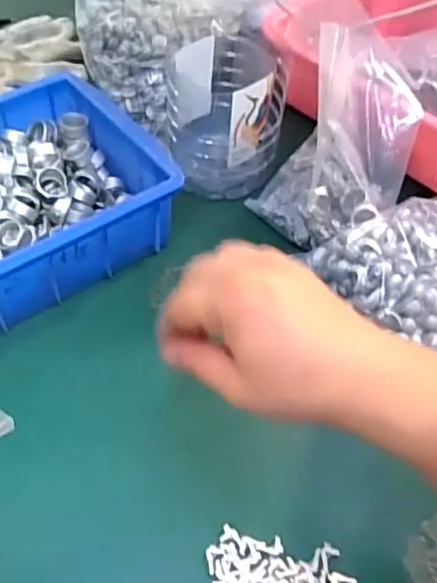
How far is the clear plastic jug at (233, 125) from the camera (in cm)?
51.4
